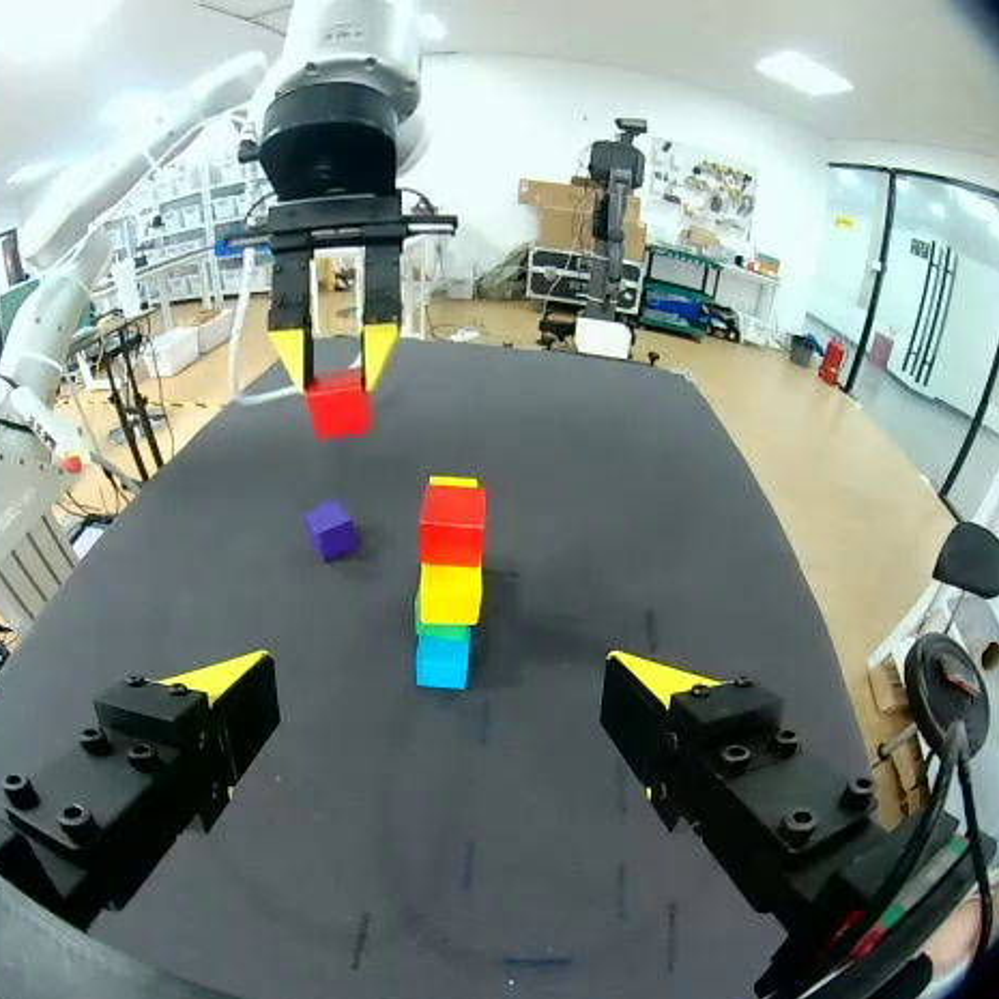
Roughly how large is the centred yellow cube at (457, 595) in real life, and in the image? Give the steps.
Actual size ≈ 3.0 cm
Edge pixels: (419, 593), (479, 597)
Size in pixels = sqrt((479 - 419)^2 + (597 - 593)^2) = 60 px
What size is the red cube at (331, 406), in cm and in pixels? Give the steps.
Actual size ≈ 3.2 cm
Edge pixels: (309, 410), (369, 400)
Size in pixels = sqrt((369 - 309)^2 + (410 - 400)^2) = 61 px
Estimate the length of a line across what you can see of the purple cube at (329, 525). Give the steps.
Actual size ≈ 4.4 cm
Edge pixels: (319, 505), (344, 555)
Size in pixels = sqrt((344 - 319)^2 + (555 - 505)^2) = 56 px
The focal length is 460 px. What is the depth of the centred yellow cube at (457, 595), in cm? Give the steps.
Depth = focal length * actual size / size in pixels = 460 * 3.0 / 60 = 23.0 cm
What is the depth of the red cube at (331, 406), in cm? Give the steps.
Depth = focal length * actual size / size in pixels = 460 * 3.2 / 61 = 24.1 cm
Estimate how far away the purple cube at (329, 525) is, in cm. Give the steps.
Depth = focal length * actual size / size in pixels = 460 * 4.4 / 56 = 36.1 cm
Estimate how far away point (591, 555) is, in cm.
36.2
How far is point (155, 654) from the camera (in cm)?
26.1
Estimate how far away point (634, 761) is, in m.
0.081
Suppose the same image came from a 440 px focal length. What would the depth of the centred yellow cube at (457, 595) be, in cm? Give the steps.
Depth = focal length * actual size / size in pixels = 440 * 3.0 / 60 = 22.0 cm
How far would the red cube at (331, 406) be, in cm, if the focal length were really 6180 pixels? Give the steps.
Depth = focal length * actual size / size in pixels = 6180 * 3.2 / 61 = 324.2 cm
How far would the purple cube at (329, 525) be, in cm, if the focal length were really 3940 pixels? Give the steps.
Depth = focal length * actual size / size in pixels = 3940 * 4.4 / 56 = 309.6 cm
